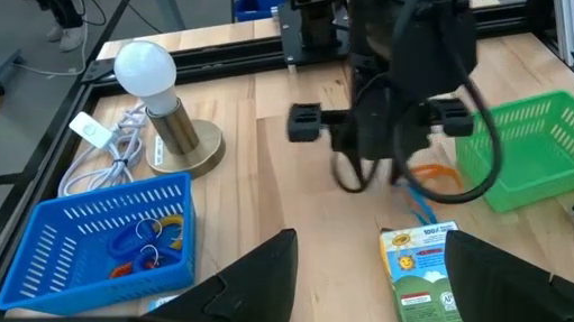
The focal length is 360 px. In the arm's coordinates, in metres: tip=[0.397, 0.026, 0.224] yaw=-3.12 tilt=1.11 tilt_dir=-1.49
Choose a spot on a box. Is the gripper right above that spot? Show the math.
Box: pixel (411, 246)
Spot straight below the gripper: below the image
Offset right in the image ≈ 0.029 m
Offset up in the image ≈ 0.128 m
Image right, in the arm's axes = (cos(yaw), sin(yaw)) = (cos(-3.12), sin(-3.12)) = (-1.000, -0.022)
Image up, in the arm's axes = (-sin(yaw), cos(yaw)) = (0.022, -1.000)
Move = offset right · image right + offset up · image up = 0.029 · (-1.000, -0.022) + 0.128 · (0.022, -1.000) = (-0.026, -0.129) m
Target = tip + move = (0.397, 0.026) + (-0.026, -0.129) = (0.371, -0.103) m
Distance to move = √((-0.026)² + (-0.129)²) = 0.132 m
Lined up (within 0.02 m)? 0.132 ≥ 0.02, so no
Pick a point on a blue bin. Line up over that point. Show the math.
Blue bin: pixel (76, 270)
Spot straight below the gripper: below the image
Offset right in the image ≈ -0.310 m
Offset up in the image ≈ 0.130 m
Image right, in the arm's axes = (cos(yaw), sin(yaw)) = (cos(-3.12), sin(-3.12)) = (-1.000, -0.022)
Image up, in the arm's axes = (-sin(yaw), cos(yaw)) = (0.022, -1.000)
Move = offset right · image right + offset up · image up = -0.310 · (-1.000, -0.022) + 0.130 · (0.022, -1.000) = (0.313, -0.123) m
Target = tip + move = (0.397, 0.026) + (0.313, -0.123) = (0.710, -0.097) m
Distance to move = √(0.313² + (-0.123)²) = 0.336 m
Already lined up (within 0.02 m)? 0.336 ≥ 0.02, so no
